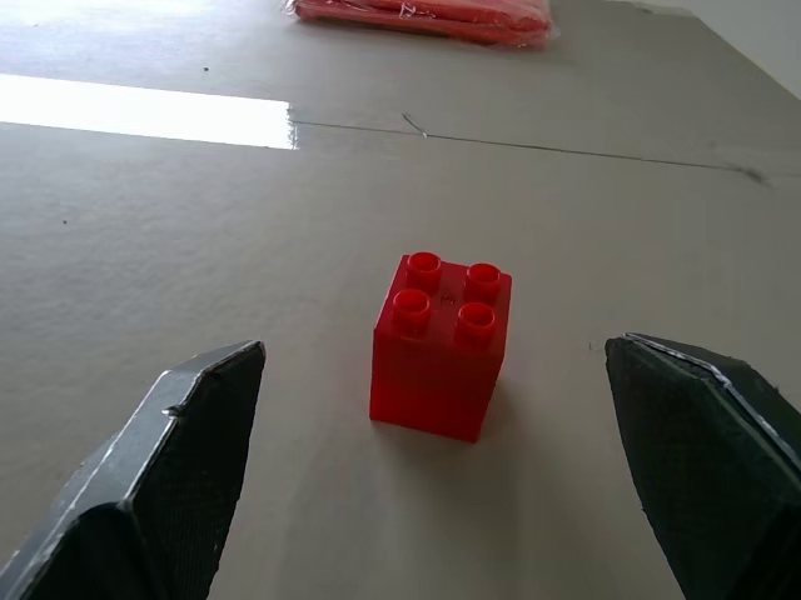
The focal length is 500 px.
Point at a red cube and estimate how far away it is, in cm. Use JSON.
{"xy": [439, 346], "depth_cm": 11.5}
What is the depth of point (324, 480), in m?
0.12
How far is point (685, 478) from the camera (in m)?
0.07
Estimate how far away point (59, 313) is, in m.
0.15
